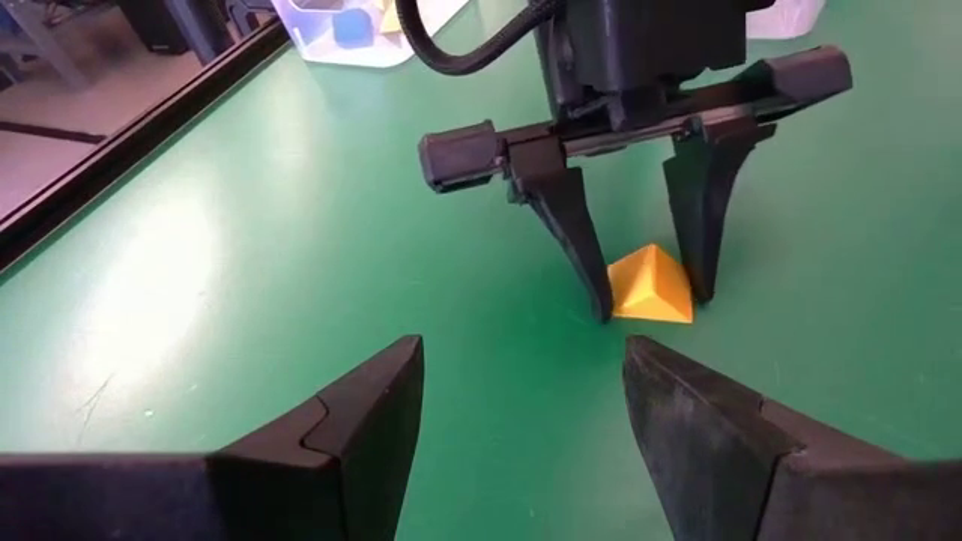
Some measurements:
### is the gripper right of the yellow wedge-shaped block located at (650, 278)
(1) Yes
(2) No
(2)

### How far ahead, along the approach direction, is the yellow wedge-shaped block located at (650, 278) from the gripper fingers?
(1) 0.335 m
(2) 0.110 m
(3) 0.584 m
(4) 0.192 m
(2)

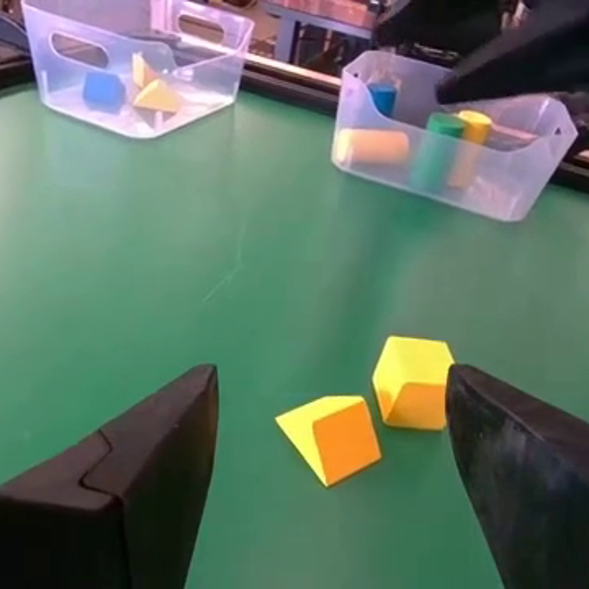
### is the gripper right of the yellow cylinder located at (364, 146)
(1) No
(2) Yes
(1)

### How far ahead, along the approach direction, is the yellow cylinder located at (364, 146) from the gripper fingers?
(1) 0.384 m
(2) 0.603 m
(1)

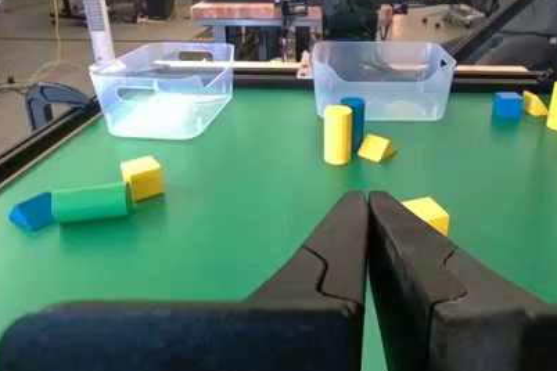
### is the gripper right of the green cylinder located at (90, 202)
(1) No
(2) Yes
(2)

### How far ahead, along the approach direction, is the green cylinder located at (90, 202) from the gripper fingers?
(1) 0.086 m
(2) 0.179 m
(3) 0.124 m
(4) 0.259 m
(4)

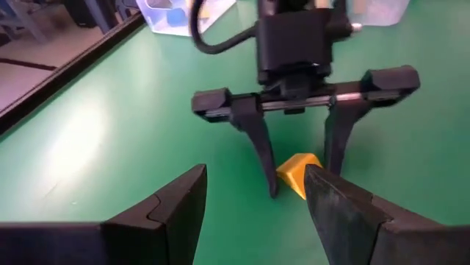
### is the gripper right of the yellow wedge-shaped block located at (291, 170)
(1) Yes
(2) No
(2)

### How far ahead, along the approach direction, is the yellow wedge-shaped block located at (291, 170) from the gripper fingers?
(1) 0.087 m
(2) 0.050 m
(1)

